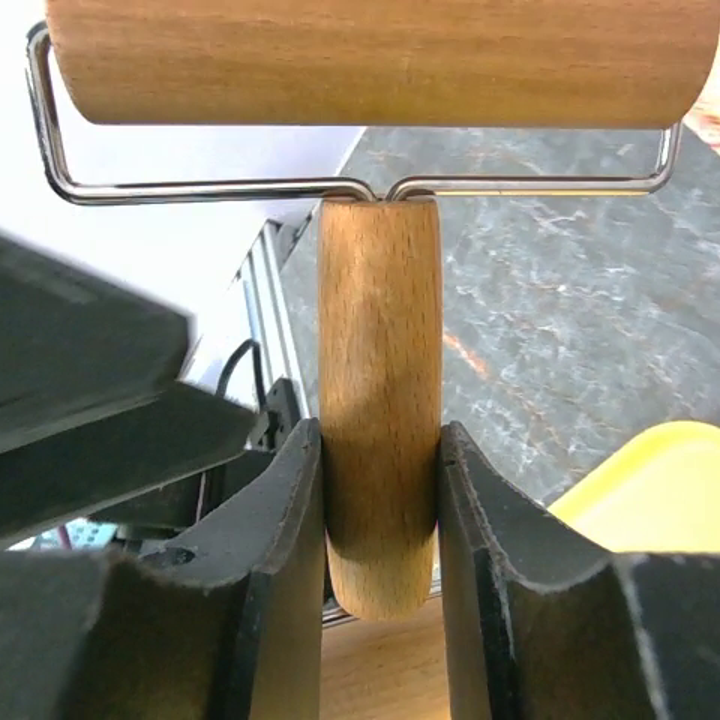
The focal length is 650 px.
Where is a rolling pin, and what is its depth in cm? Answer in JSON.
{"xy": [459, 63], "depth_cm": 9.9}
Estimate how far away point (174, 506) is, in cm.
41.1
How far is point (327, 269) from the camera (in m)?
0.120
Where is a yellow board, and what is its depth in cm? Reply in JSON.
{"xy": [684, 494], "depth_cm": 24.5}
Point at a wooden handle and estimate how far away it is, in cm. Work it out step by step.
Position in the image: (380, 300)
Endpoints: (320, 408), (440, 408)
Span in the image = 440 − 320 = 120 px
Actual span ≈ 2.3 cm
Depth = focal length × actual span / span in the image = 650 × 2.3 / 120 = 12.5 cm
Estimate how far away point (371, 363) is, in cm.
12.0
